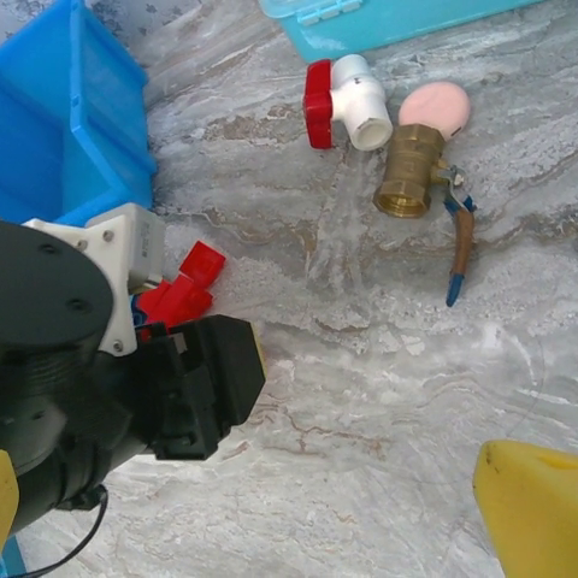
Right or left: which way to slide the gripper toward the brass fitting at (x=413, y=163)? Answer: Right, judging by the image.
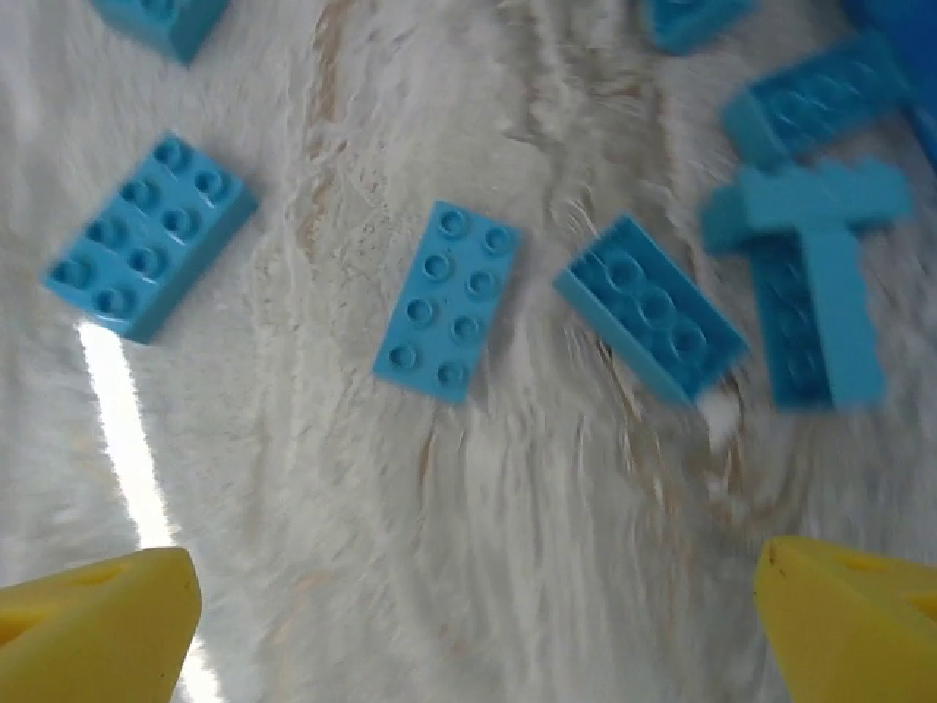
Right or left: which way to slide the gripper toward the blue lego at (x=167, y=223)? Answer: Left, judging by the image.
